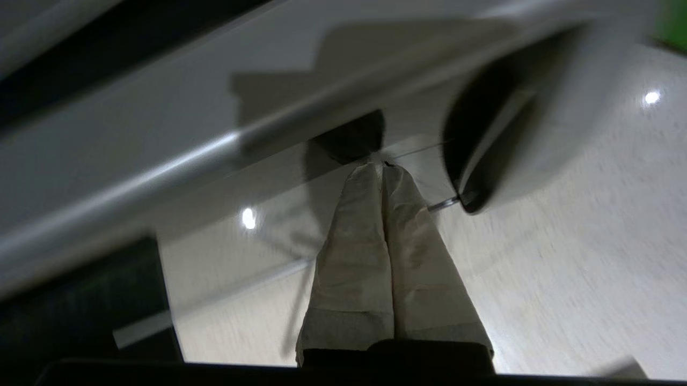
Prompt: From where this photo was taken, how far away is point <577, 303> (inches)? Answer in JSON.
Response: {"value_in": 11.2}

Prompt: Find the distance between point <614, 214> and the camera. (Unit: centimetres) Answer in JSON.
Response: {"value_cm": 28.9}

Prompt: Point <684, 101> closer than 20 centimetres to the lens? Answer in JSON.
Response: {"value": false}

